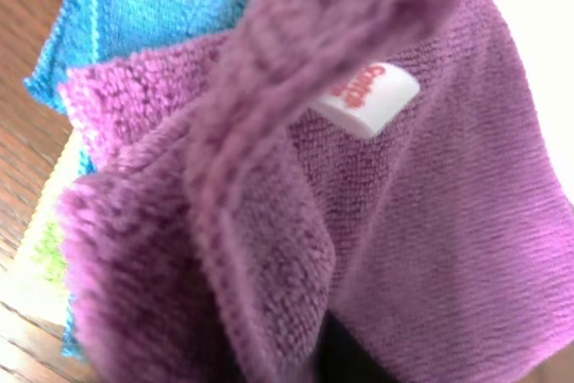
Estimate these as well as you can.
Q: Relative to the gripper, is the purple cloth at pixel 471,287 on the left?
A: nope
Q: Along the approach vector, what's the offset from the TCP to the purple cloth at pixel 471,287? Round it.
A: 0.01 m
